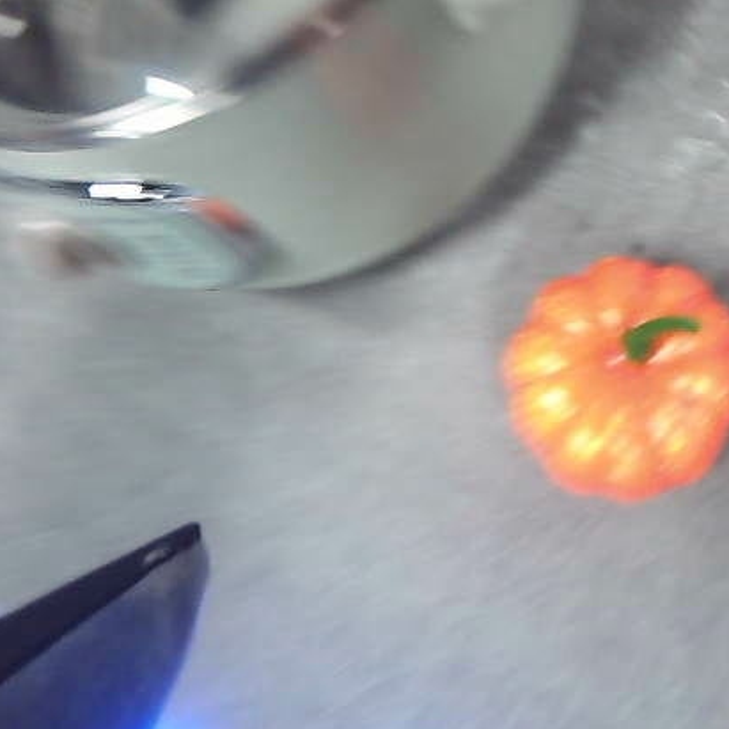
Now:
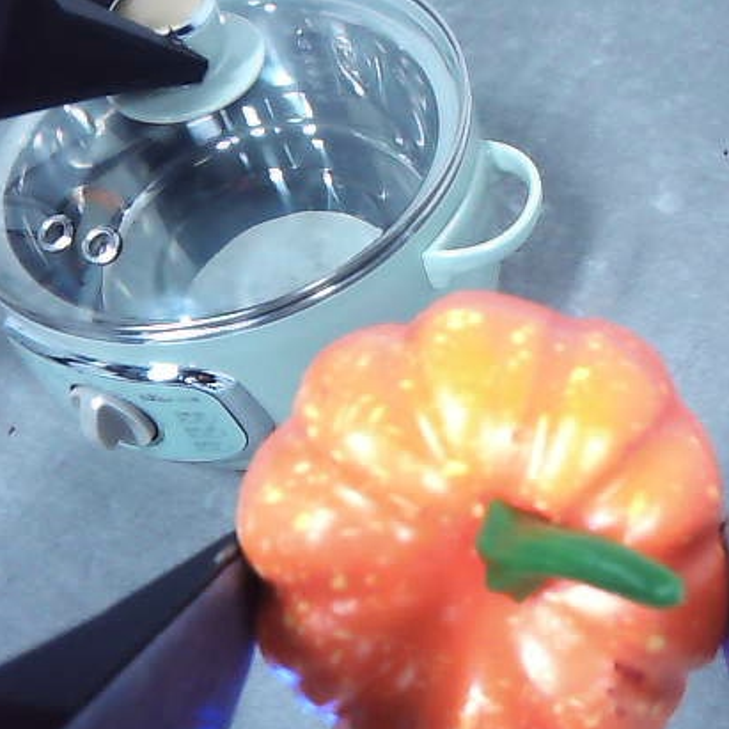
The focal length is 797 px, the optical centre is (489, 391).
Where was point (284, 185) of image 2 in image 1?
out of view
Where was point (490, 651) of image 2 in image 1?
moved
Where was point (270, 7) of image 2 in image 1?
out of view
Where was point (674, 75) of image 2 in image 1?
out of view
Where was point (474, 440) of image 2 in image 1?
moved
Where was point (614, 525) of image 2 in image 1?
moved
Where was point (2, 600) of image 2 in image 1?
[32, 434]
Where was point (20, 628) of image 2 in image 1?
[53, 466]
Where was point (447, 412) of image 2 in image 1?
moved
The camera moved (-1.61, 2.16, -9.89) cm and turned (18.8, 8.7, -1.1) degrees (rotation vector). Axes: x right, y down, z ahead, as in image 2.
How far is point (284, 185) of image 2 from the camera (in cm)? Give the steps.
Same point in image 1: out of view, so can't triangulate
Depth: about 47.3 cm
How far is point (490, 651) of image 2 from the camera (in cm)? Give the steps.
Same point in image 1: it moved, so can't triangulate
Depth: about 10.0 cm
